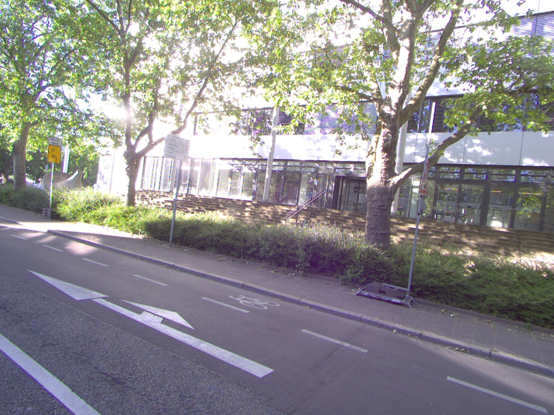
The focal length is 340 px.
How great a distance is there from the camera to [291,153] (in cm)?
2426

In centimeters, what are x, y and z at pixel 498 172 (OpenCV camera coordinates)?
(1409, -213, 2203)

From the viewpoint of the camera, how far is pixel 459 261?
8437 millimetres

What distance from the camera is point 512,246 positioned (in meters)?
12.8

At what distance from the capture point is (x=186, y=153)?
448 inches

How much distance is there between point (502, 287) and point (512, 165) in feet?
43.9

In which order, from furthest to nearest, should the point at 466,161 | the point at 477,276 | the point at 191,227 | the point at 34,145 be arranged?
the point at 34,145 → the point at 466,161 → the point at 191,227 → the point at 477,276

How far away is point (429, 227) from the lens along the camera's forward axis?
48.5ft

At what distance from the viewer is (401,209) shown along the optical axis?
799 inches

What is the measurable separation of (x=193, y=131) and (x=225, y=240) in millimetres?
21198

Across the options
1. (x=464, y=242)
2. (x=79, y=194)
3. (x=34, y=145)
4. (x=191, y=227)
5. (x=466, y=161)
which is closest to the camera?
(x=191, y=227)

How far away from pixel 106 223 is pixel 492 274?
12.9 meters

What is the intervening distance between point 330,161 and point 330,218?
6.96m

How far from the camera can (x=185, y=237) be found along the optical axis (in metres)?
11.3

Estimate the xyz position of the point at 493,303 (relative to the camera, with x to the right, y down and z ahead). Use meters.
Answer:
(4.32, 1.85, 6.82)

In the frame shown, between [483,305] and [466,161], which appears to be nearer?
[483,305]

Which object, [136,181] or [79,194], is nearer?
[136,181]

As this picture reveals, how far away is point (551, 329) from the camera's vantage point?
6.31 meters

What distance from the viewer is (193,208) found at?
2093cm

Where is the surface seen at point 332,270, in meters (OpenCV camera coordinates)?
(1.42, 1.56, 8.76)

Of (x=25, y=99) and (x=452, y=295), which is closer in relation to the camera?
(x=452, y=295)

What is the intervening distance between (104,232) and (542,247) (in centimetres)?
1623

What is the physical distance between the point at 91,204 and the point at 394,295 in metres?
13.1
